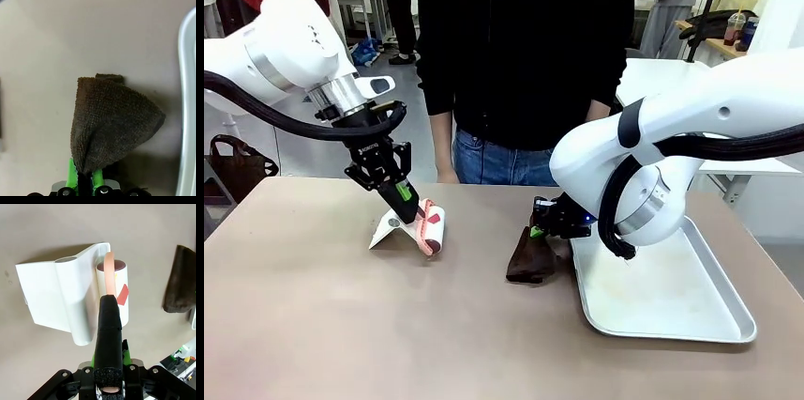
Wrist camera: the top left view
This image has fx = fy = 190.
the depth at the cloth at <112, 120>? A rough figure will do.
about 13 centimeters
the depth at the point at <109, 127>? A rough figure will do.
about 13 centimeters
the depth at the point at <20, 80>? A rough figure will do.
about 28 centimeters
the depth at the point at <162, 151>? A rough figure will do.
about 19 centimeters
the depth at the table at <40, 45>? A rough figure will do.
about 27 centimeters
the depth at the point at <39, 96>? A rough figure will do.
about 26 centimeters
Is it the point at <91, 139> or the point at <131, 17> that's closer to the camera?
the point at <91, 139>
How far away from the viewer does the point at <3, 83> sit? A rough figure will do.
about 30 centimeters
